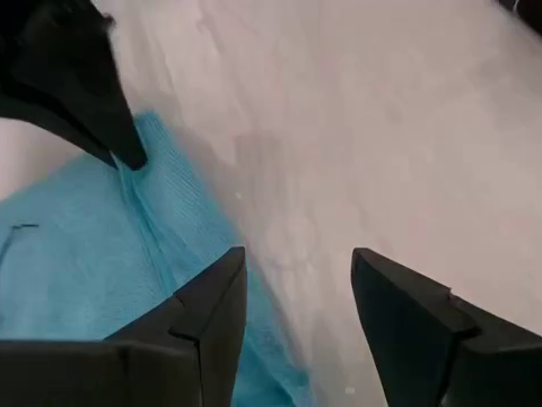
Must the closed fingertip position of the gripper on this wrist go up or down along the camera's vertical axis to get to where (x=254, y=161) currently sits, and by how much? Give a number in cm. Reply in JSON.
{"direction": "up", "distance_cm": 4.4}

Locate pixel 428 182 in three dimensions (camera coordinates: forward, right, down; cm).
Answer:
(18.1, 7.8, -1.0)

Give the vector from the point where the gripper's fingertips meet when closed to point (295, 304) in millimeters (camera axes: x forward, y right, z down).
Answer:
(65, 3, 28)

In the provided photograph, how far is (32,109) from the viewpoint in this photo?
0.191 meters

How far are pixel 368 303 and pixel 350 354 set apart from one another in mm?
79

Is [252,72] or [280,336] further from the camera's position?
[252,72]

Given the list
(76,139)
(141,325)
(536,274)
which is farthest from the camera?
(76,139)

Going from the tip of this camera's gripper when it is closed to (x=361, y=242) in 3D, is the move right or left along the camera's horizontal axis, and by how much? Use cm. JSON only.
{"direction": "right", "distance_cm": 3.5}

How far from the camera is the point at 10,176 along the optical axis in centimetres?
25.7

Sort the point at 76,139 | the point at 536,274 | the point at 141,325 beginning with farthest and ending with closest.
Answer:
the point at 76,139
the point at 536,274
the point at 141,325

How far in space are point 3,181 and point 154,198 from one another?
0.429ft

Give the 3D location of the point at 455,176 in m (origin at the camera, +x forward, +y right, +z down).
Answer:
(0.178, 0.090, -0.013)

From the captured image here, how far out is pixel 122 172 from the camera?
0.222m

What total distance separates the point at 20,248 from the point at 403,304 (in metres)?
0.238

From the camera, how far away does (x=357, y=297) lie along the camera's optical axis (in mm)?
103

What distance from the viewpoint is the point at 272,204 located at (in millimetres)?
198

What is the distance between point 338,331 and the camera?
0.165 m

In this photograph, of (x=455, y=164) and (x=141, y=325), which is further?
(x=455, y=164)

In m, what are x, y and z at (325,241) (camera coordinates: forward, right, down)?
(0.182, 0.027, 0.019)

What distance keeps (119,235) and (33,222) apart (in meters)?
0.067

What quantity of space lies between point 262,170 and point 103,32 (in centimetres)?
10.9

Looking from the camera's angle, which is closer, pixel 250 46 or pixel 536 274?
pixel 536 274

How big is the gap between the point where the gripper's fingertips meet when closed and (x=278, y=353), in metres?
0.073

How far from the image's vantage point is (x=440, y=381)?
0.063 meters

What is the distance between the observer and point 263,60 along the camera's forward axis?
23.9cm

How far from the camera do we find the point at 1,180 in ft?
0.845

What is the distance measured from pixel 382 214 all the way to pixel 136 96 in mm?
186
